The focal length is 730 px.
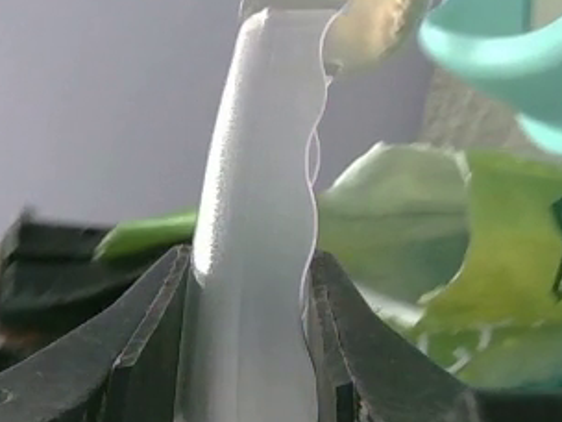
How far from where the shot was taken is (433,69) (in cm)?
81.5

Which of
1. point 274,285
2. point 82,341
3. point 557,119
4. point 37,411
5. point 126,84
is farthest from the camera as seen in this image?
point 126,84

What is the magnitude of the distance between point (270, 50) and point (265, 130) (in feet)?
0.07

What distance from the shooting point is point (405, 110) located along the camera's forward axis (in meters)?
0.86

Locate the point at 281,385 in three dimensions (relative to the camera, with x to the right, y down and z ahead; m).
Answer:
(0.000, 0.029, 0.122)

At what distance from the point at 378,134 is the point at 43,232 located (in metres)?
0.55

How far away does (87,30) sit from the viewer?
772 mm

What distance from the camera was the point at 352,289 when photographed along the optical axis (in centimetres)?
12.0

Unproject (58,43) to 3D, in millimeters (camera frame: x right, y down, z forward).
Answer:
(-238, -179, 767)

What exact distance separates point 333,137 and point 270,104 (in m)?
0.72

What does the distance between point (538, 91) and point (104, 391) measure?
1.016 feet

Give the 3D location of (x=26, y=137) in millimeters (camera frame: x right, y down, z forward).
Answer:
(-270, -78, 769)

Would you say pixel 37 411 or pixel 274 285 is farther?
pixel 274 285

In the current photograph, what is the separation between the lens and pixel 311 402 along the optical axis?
0.399 ft

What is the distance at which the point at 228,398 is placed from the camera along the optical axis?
0.12 m

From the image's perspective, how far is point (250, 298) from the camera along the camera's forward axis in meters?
0.13

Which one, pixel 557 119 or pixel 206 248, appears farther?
pixel 557 119

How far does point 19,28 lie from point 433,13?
0.52 metres

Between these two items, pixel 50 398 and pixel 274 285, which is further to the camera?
pixel 274 285

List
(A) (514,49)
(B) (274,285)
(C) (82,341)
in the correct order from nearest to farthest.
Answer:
1. (C) (82,341)
2. (B) (274,285)
3. (A) (514,49)

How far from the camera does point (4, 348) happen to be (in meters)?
0.38

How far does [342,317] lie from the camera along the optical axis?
0.10 m

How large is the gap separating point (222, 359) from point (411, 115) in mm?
774
